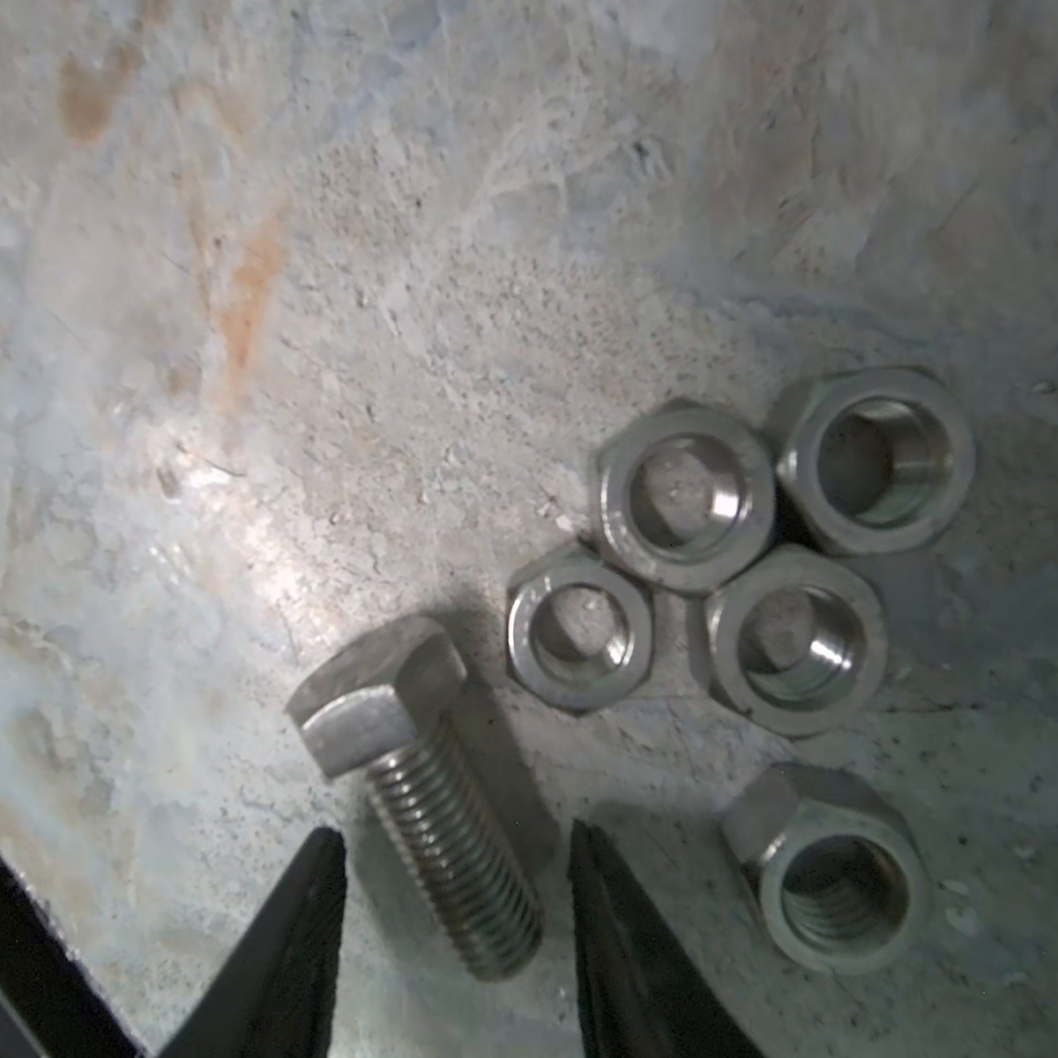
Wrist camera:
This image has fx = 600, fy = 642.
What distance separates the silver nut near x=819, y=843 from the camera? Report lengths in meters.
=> 0.090 m or so.
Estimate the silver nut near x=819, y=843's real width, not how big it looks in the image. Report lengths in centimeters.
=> 2.3 cm
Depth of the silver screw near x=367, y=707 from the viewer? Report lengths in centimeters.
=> It's about 7.9 cm away.
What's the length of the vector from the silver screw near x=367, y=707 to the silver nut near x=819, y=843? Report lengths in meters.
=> That's roughly 0.071 m.
